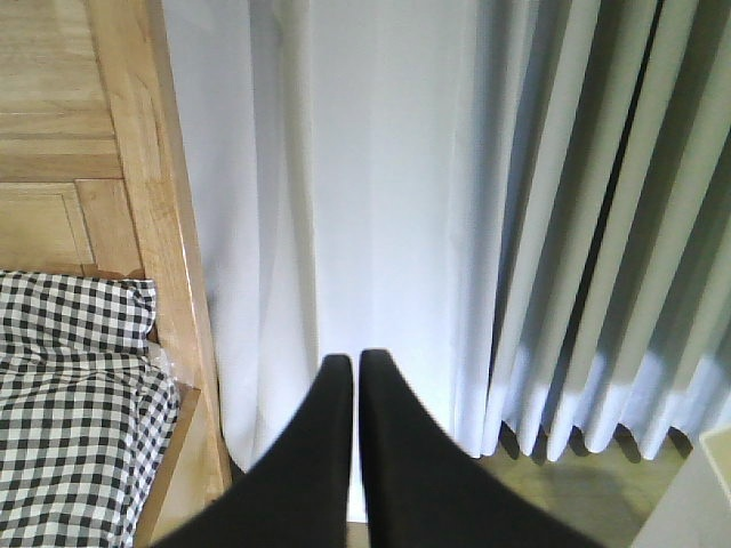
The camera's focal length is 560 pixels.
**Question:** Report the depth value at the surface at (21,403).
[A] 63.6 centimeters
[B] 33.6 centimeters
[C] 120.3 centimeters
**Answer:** [A]

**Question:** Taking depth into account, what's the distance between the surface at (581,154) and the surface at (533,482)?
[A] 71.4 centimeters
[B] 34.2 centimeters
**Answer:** [A]

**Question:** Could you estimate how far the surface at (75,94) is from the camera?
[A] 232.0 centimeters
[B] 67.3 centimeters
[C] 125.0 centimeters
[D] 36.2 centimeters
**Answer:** [B]

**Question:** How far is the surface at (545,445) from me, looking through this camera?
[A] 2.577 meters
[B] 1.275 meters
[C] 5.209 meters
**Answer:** [B]

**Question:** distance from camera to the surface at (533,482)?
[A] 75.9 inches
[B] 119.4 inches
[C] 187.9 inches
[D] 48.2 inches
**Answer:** [D]

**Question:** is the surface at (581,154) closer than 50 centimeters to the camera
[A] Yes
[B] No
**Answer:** [B]

